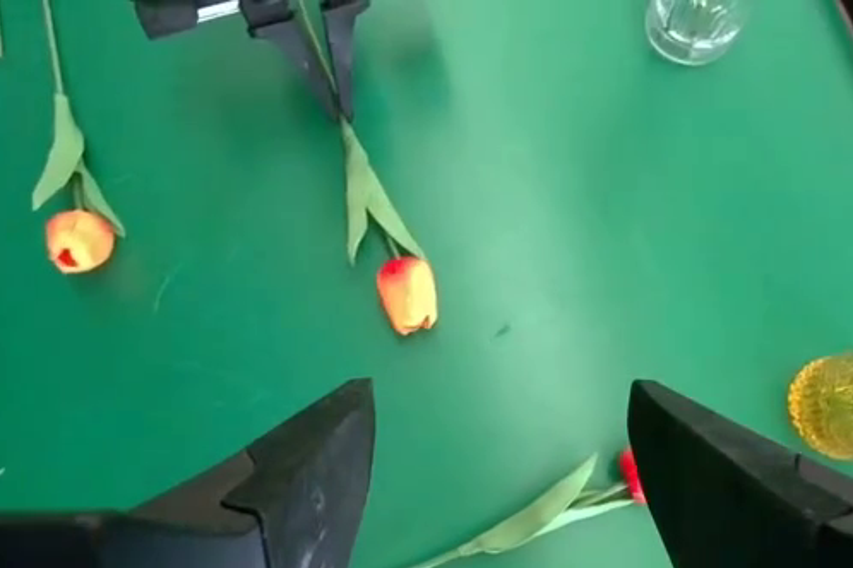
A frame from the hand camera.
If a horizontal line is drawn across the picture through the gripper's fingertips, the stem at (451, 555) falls below it.
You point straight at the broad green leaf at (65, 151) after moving 27.3 cm left and 2.7 cm up.
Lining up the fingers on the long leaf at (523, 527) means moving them 3.2 cm right and 18.1 cm down.
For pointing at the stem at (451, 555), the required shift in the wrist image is down.
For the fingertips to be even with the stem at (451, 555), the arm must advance 16.3 cm.
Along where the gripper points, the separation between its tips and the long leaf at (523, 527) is 16.6 cm.
